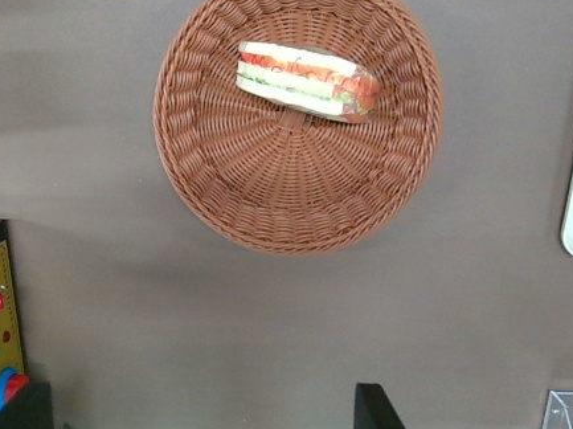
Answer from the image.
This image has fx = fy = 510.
Which word, right or left, makes 'the sandwich is not to the ___ of the gripper' false from the camera's view?
Answer: right
Which way, left or right, would I slide the gripper in a photo edit to move it toward the sandwich?
Answer: right
